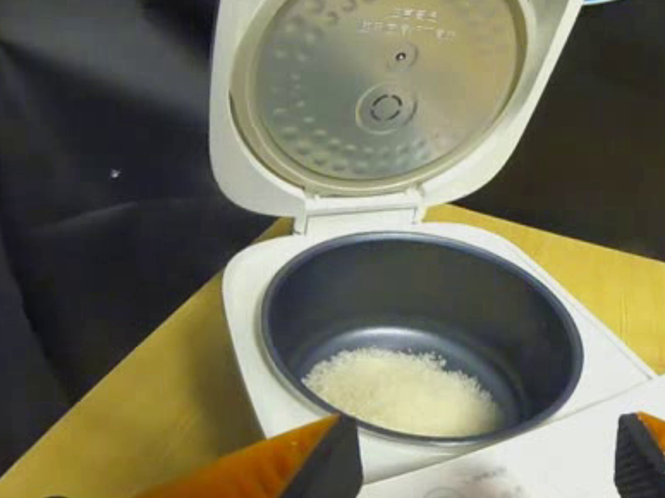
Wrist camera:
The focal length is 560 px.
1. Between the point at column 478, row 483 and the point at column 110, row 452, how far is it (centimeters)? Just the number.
29.8
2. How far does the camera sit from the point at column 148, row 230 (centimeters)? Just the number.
80.6
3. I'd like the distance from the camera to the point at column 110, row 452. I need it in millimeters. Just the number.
370
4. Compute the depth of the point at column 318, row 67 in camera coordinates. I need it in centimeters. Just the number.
31.5
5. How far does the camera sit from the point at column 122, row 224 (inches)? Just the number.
30.5
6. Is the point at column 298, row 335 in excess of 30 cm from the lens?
yes
